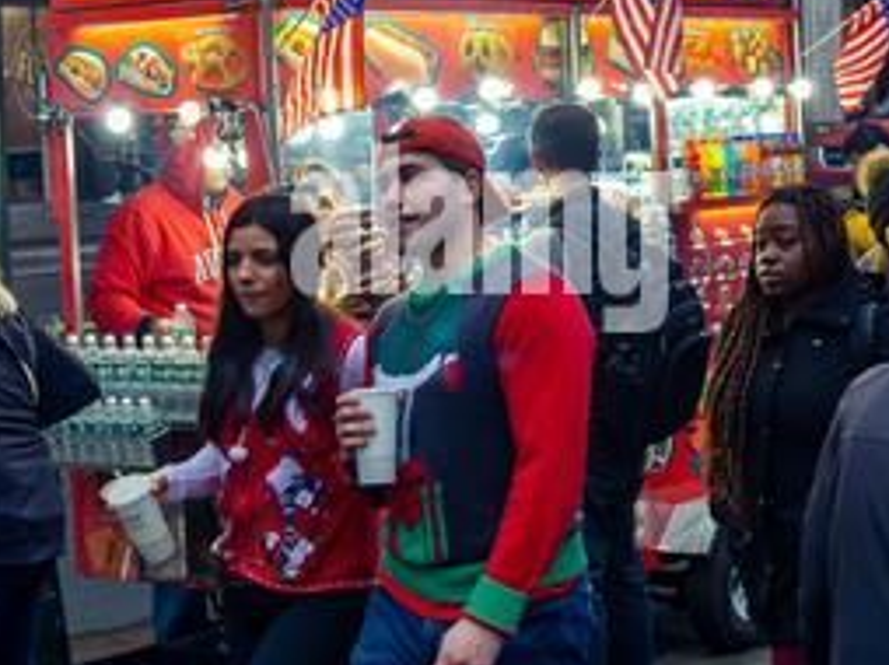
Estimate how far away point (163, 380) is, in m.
6.703
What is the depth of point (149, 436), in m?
6.609
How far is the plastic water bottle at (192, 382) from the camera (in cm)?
661.3
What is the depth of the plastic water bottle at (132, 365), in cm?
680.1
